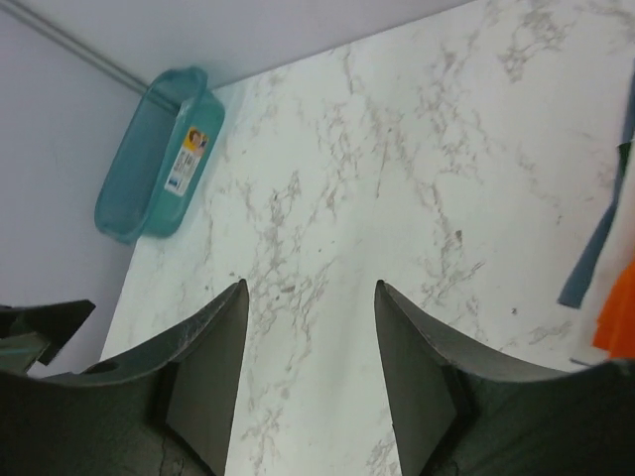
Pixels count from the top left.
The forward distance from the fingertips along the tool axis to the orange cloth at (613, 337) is 0.7 cm.
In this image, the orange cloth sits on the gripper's right.
